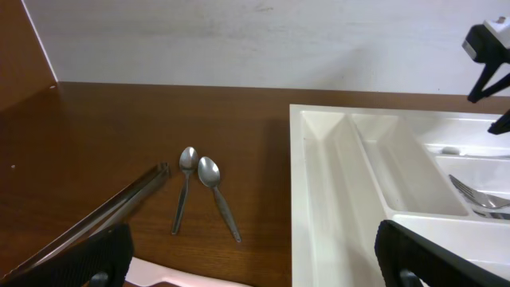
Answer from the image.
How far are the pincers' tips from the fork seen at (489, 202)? 37.4 cm
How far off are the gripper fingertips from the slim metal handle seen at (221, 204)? 23.4 cm
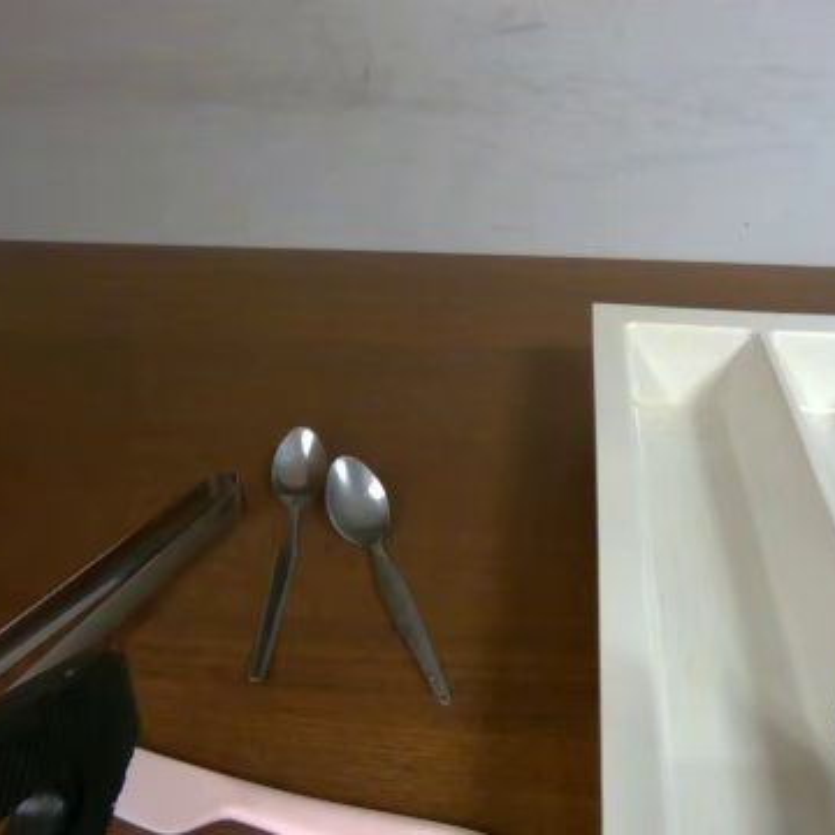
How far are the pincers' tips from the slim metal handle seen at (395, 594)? 23.4 cm
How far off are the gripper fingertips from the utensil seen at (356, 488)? 26.0 cm
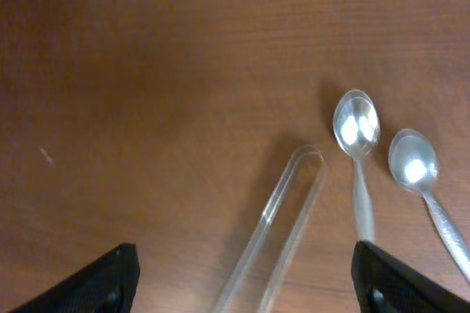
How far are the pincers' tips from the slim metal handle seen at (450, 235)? 16.3 cm
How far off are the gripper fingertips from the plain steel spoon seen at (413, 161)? 13.0 cm
